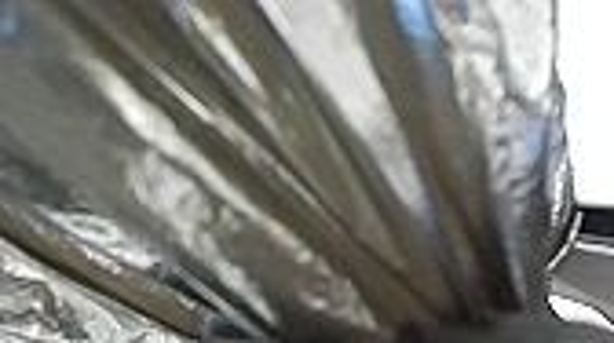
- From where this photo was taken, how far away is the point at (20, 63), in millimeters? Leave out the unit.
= 80
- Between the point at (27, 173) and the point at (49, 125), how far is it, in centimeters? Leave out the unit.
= 2.6
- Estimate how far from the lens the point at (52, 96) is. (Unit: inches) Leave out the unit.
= 3.3
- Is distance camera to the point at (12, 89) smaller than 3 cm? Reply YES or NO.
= NO
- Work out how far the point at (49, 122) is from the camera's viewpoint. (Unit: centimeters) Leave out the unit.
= 8.8
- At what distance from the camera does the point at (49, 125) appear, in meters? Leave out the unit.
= 0.088
